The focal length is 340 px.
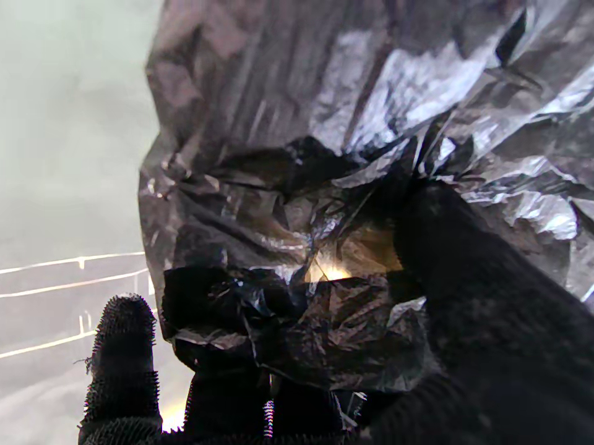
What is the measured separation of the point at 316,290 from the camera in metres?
0.10

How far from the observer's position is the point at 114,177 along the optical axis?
0.53m

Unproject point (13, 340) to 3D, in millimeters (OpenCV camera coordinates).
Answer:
(-388, 161, 453)

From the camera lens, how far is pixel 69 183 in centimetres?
47.9

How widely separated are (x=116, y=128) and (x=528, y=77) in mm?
559

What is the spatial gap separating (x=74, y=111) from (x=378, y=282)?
1.732ft

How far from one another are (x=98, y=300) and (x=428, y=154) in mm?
585

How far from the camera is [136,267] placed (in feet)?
1.90

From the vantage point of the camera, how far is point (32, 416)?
0.48 meters

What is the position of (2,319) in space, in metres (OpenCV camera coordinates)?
(-0.393, 0.129, 0.442)

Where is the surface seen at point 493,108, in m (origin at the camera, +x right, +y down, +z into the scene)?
(0.050, -0.029, 0.086)

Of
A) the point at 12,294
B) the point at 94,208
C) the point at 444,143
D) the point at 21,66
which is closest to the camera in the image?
the point at 444,143

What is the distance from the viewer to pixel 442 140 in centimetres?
8.7

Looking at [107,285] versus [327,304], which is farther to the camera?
[107,285]

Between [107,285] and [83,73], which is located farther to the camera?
[107,285]

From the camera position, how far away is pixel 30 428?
479 millimetres

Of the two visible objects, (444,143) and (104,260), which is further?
(104,260)

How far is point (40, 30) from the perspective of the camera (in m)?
0.42

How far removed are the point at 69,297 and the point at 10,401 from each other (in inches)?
6.06

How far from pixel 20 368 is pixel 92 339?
0.308ft

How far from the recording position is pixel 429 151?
88 millimetres

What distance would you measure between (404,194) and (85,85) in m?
0.54

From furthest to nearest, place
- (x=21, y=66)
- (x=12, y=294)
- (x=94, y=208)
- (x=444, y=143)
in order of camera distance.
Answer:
(x=94, y=208), (x=12, y=294), (x=21, y=66), (x=444, y=143)
